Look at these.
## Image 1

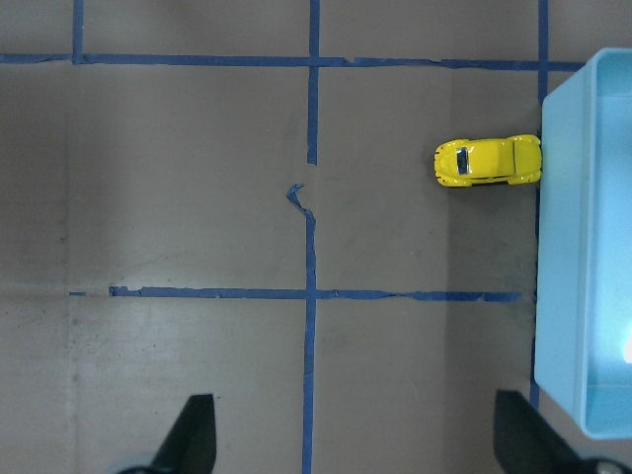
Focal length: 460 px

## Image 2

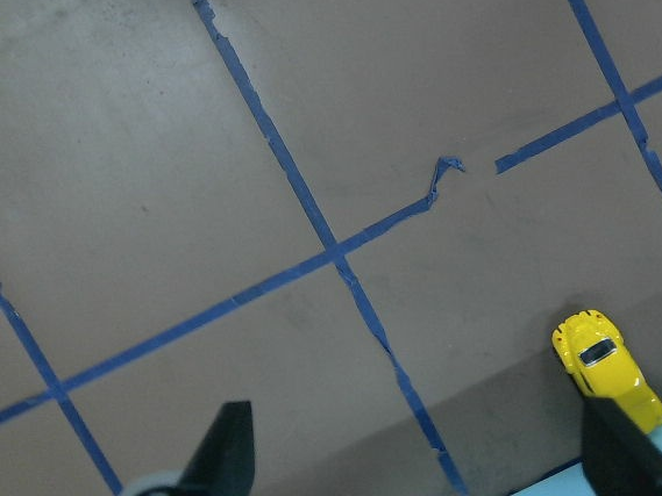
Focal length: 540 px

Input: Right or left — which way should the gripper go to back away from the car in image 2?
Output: left
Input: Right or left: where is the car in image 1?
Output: right
